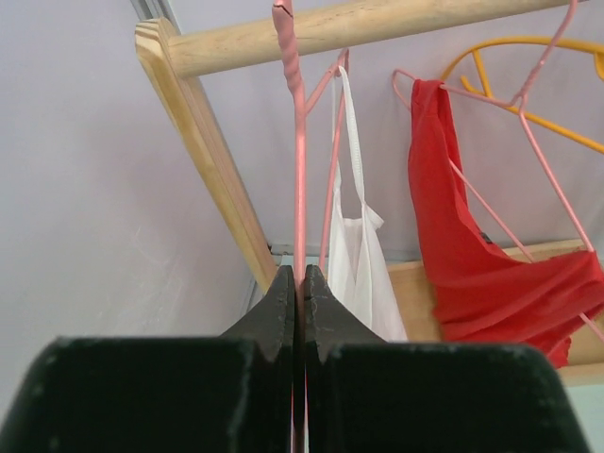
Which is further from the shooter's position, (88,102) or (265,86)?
(265,86)

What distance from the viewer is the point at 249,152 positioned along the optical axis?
668mm

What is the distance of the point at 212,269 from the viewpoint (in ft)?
2.233

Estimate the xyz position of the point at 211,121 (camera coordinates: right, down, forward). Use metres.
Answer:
(-0.084, -0.097, 0.329)

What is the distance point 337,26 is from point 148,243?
15.23 inches

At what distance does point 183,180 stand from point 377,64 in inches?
13.13

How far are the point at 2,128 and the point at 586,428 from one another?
2.638ft

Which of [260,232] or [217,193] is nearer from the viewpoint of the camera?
[217,193]

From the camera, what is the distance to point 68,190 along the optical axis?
0.372 meters

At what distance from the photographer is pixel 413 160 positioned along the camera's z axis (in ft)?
1.626

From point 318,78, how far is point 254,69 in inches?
3.73

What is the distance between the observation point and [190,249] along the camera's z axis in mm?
605

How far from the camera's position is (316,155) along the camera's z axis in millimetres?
642

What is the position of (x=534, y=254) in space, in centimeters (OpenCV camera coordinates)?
(43.1, 4.7, 68.6)

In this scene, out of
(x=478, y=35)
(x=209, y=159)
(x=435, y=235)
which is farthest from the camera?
(x=435, y=235)

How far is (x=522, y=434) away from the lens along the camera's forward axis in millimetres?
29

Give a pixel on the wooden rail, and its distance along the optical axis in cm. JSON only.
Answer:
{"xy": [377, 26], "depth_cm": 22.8}

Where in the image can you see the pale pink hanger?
(300, 170)

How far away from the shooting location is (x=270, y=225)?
0.835m
